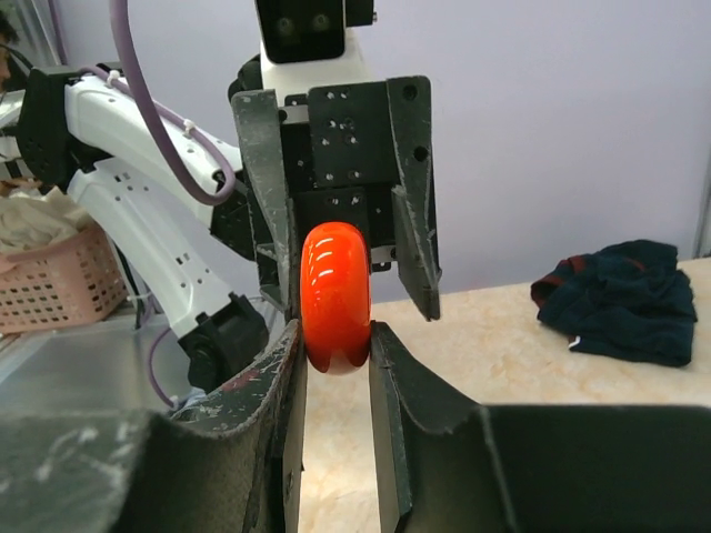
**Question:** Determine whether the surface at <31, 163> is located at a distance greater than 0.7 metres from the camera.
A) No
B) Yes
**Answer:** A

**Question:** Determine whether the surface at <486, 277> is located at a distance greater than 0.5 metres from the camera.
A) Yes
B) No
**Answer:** A

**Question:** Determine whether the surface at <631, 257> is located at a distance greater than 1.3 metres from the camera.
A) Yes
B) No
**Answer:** B

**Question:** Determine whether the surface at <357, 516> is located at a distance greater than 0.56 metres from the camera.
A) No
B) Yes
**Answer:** A

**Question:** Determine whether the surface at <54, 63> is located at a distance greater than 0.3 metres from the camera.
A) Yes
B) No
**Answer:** A

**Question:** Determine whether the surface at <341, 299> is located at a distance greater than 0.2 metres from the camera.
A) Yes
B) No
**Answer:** B

